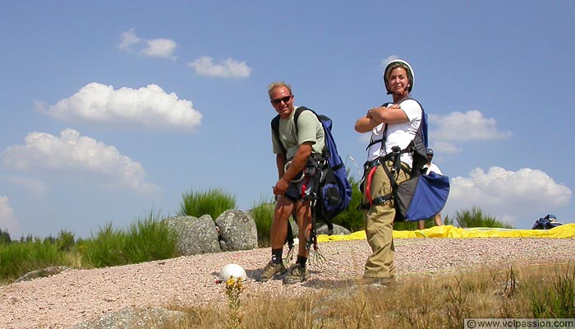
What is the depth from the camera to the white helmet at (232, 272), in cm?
677.3
